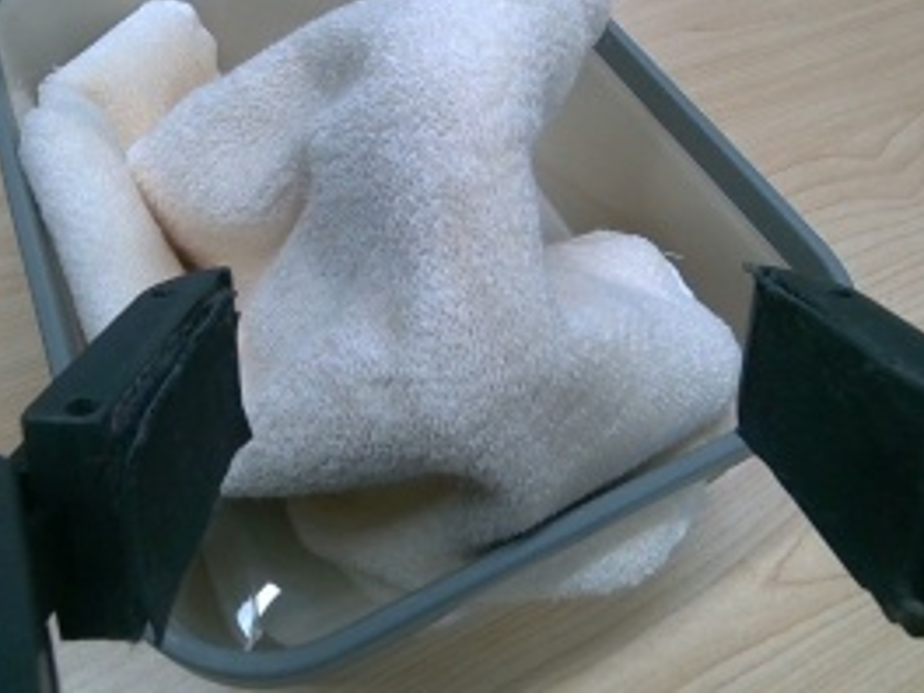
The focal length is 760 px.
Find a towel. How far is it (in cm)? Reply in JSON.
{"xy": [481, 365], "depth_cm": 13.5}
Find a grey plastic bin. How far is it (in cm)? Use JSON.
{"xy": [642, 173], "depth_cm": 25.8}
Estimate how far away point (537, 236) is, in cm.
14.1
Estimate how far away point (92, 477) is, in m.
0.07
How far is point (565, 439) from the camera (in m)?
0.14
